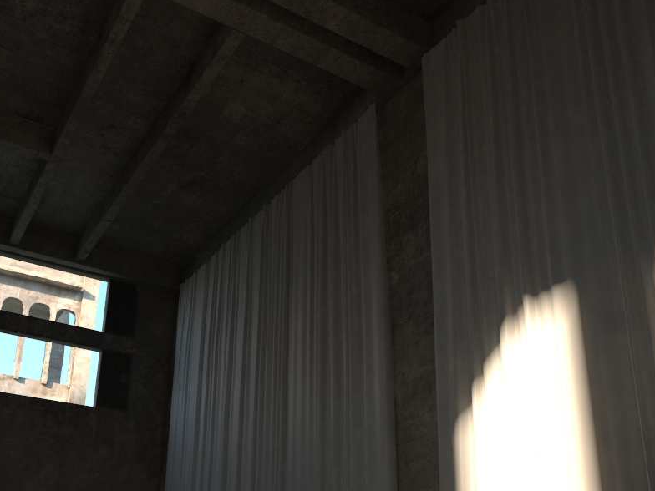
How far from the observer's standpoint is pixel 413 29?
11.0 metres

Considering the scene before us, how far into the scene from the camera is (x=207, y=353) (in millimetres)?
14734

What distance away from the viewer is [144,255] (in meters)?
17.4

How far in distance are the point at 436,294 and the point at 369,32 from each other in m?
3.89

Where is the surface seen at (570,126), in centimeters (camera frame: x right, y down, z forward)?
(252, -121, 804)

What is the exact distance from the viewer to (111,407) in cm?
1583

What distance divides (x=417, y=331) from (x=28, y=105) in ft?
25.7

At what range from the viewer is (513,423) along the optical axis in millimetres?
7371

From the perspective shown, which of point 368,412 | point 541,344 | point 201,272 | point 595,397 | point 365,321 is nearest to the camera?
point 595,397

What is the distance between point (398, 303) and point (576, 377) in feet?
11.1

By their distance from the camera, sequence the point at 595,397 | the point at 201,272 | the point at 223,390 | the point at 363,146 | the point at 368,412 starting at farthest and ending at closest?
1. the point at 201,272
2. the point at 223,390
3. the point at 363,146
4. the point at 368,412
5. the point at 595,397

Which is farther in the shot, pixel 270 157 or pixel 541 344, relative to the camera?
pixel 270 157

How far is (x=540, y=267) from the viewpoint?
7766 millimetres

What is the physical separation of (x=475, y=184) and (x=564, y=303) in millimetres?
2220

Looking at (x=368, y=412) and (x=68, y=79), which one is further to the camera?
(x=68, y=79)

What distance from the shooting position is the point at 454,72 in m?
10.1

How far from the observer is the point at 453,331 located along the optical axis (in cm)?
858

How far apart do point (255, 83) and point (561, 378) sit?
736 cm

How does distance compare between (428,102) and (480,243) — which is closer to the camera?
(480,243)

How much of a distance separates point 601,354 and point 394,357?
11.1ft

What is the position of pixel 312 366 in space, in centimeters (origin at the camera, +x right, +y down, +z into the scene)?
(-22, 186, 1114)

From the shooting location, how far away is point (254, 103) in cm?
1275

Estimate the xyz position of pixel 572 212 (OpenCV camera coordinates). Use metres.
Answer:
(2.46, -0.31, 7.62)
